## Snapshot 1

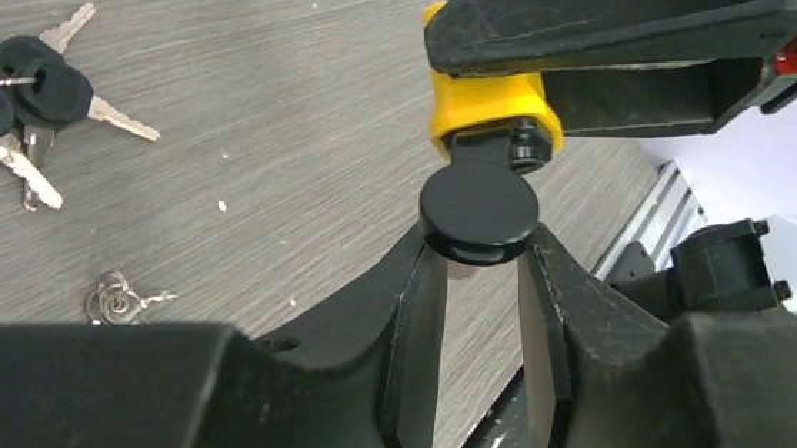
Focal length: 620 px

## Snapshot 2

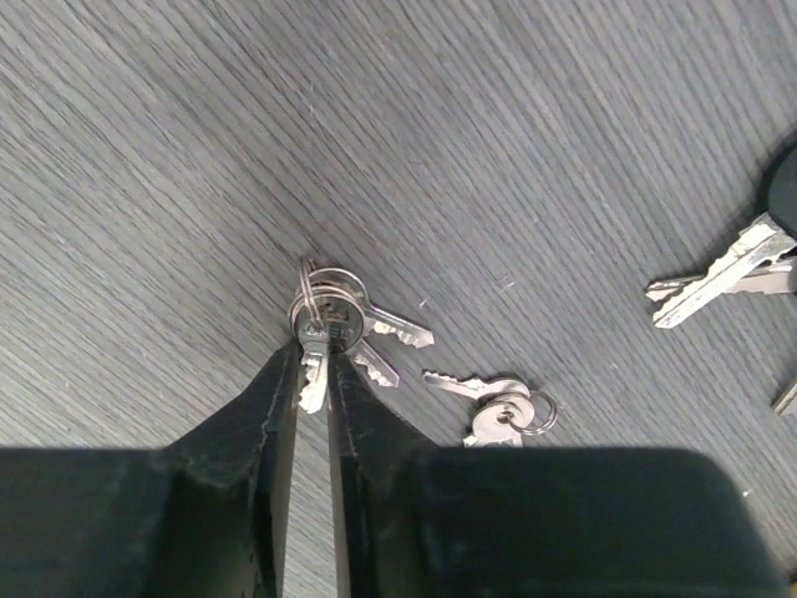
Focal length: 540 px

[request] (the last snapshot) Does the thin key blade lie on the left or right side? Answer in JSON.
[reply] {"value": "right"}
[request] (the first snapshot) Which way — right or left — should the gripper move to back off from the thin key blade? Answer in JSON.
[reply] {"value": "right"}
